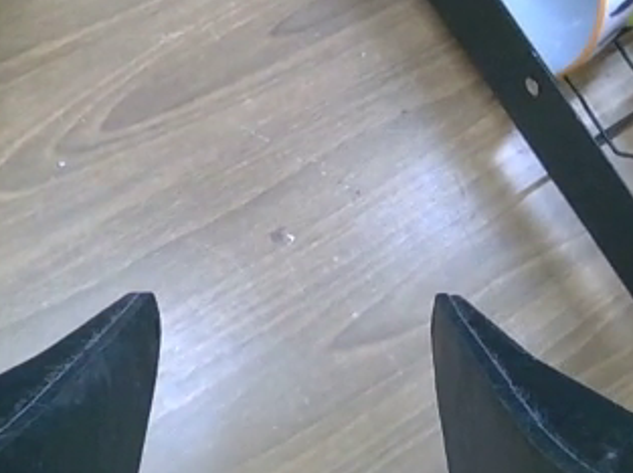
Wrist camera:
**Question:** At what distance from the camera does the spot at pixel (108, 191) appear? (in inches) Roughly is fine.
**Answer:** That's 15 in.

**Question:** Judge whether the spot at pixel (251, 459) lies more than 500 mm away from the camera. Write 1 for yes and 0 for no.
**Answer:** 0

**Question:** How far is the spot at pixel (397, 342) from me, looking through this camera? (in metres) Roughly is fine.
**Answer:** It's roughly 0.37 m from the lens.

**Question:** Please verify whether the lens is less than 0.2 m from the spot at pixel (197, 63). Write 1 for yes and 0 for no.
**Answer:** 0

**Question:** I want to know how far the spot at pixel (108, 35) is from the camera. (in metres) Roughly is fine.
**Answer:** 0.39 m from the camera.

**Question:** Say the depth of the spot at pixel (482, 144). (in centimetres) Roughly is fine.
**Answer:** Its depth is about 39 cm.

